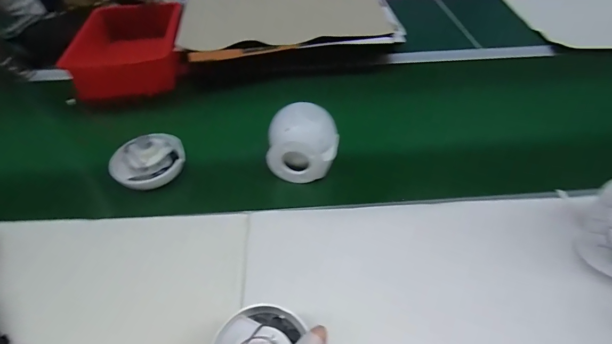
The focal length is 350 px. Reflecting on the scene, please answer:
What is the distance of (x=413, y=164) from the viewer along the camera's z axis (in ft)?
2.83

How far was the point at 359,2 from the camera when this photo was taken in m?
1.06

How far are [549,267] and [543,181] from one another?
1.101 ft

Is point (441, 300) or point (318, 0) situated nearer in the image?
point (441, 300)

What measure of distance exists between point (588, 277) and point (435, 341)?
0.22m

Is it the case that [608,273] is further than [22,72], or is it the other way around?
[22,72]

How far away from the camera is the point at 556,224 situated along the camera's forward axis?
19.89 inches

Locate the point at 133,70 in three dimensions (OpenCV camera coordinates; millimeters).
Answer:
(-353, -208, 709)

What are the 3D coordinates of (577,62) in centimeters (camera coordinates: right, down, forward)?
(60.0, -24.2, 76.8)

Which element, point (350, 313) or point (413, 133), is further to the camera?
point (413, 133)

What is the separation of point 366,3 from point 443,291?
0.90 meters

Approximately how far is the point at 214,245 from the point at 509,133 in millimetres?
666

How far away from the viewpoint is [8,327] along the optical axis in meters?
0.40

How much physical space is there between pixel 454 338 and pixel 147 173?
1.574ft

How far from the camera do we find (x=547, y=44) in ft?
2.70

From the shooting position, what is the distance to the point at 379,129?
0.87m

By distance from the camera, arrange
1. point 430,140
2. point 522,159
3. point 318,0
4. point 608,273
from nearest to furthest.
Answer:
point 608,273 < point 522,159 < point 430,140 < point 318,0

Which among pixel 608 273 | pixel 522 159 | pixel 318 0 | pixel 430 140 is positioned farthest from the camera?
pixel 318 0

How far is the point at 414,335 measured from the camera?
0.43 meters

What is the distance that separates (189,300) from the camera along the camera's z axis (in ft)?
1.58

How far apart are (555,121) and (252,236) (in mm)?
667

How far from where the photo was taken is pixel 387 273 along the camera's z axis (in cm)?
47.0

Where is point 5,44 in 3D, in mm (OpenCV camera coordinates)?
(-675, -286, 779)
